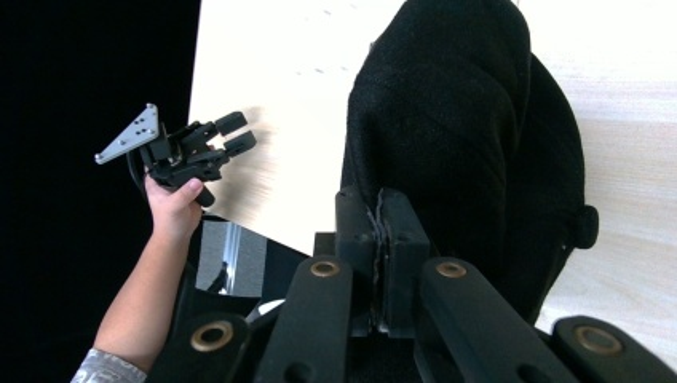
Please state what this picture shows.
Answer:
A black gripper is closed at the edge of a soft black fabric item on a pale table, while a person's hand holds another mechanical gripper at the left.
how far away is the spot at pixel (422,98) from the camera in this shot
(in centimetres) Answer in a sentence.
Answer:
Looking through the camera, the spot at pixel (422,98) is about 11.2 cm away.
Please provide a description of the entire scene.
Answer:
The view looks down past dark gripper jaws with brass-coloured pivots towards a soft black fabric article resting on a light wood-toned surface. At the left, a forearm with a patterned grey sleeve extends into view, its hand holding a black gripper fitted with a silver triangular plate. The area beyond the table on the left is almost entirely black.
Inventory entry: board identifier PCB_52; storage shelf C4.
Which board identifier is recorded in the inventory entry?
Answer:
PCB_52
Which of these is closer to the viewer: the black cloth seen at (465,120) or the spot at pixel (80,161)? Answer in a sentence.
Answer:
Comparing the black cloth seen at (465,120) and the spot at pixel (80,161), the smaller distance from the camera belongs to the black cloth seen at (465,120).
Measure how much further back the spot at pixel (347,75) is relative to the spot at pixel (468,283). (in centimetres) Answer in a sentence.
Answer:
From the camera, the spot at pixel (347,75) is more distant than the spot at pixel (468,283) by 34.9 cm.
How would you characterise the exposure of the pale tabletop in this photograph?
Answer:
Bright, nearly overexposed in places
